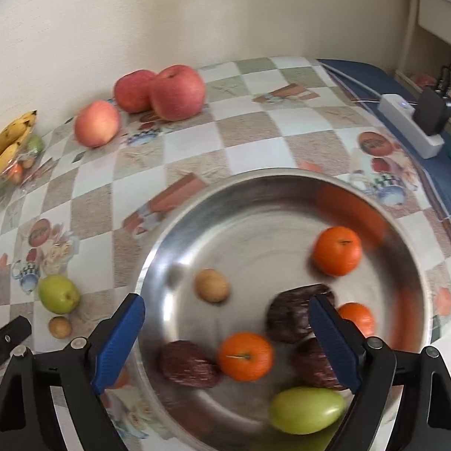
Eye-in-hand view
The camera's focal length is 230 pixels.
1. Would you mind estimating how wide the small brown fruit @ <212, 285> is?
About 1.1 inches
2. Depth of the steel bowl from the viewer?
About 5.5 inches
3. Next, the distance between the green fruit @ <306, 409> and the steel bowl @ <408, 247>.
About 5.6 inches
